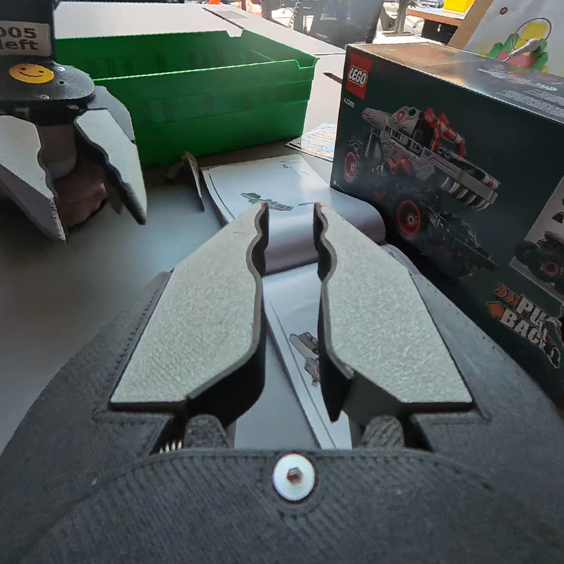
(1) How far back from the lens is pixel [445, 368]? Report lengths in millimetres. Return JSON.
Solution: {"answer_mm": 72}
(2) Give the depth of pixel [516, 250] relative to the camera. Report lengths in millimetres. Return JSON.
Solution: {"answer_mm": 197}
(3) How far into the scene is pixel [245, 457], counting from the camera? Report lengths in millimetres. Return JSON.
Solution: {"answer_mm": 56}
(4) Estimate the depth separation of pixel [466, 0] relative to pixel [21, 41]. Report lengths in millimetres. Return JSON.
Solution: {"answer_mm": 1591}
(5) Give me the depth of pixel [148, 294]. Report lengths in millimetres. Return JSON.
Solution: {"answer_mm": 90}
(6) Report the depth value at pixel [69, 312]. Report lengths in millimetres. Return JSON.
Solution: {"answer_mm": 250}
